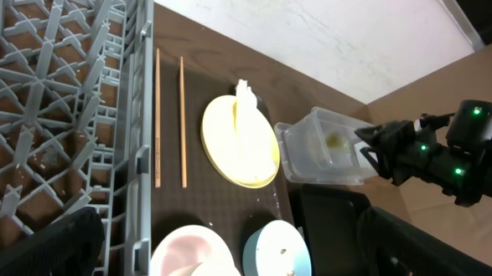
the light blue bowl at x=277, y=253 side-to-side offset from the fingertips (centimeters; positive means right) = 8
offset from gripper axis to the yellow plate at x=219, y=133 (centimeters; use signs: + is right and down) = -2, 16
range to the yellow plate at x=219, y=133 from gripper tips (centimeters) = 40
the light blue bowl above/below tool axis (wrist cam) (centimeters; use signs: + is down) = 32
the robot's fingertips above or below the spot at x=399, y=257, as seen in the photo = above
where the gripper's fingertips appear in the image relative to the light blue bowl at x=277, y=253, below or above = above
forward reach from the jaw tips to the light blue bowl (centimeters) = 24
